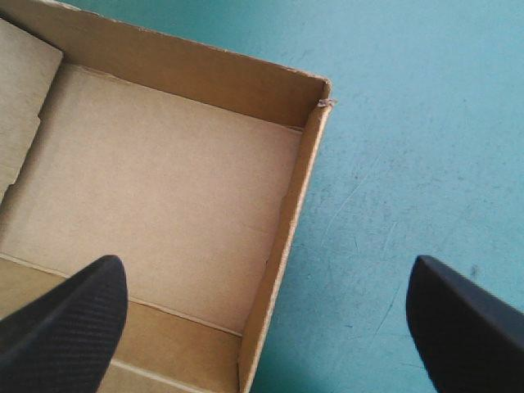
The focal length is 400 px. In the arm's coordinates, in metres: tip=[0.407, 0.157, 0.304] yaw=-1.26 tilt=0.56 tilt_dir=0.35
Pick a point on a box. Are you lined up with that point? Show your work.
Box: pixel (168, 161)
Spot straight below the gripper: (267, 269)
Gap right in the image ~ -0.088 m
Gap up in the image ~ 0.088 m
Image right, in the arm's axes = (cos(yaw), sin(yaw)) = (cos(-1.26), sin(-1.26)) = (0.306, -0.952)
Image up, in the arm's axes = (-sin(yaw), cos(yaw)) = (0.952, 0.306)
Move = gap right * image right + gap up * image up = -0.088 * (0.306, -0.952) + 0.088 * (0.952, 0.306) = (0.057, 0.111) m
Goal = tip + move = (0.407, 0.157) + (0.057, 0.111) = (0.464, 0.268) m
Length of the move = sqrt(0.057**2 + 0.111**2) = 0.125 m
Lined up (within 0.02 m)? 0.125 >= 0.02, so no
